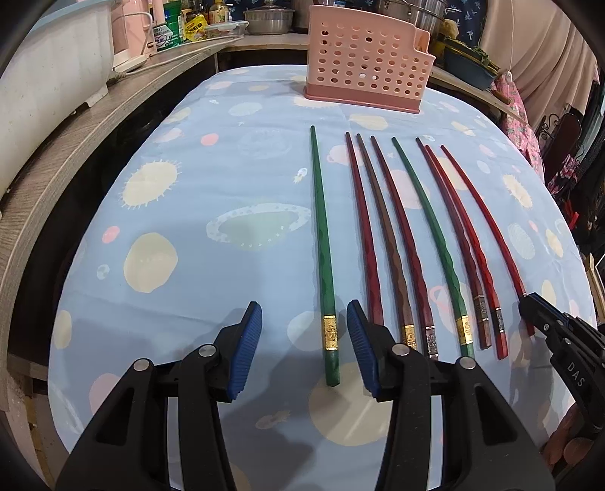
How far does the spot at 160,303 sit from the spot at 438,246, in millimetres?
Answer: Estimated: 201 mm.
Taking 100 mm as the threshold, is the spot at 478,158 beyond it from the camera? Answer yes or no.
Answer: yes
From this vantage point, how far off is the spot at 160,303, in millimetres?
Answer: 125 mm from the camera.
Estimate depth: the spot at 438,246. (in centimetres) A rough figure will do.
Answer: Somewhere near 16 cm.
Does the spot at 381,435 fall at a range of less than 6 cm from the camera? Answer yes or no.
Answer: no
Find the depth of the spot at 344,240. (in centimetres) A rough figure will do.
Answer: The spot at 344,240 sits about 16 cm away.
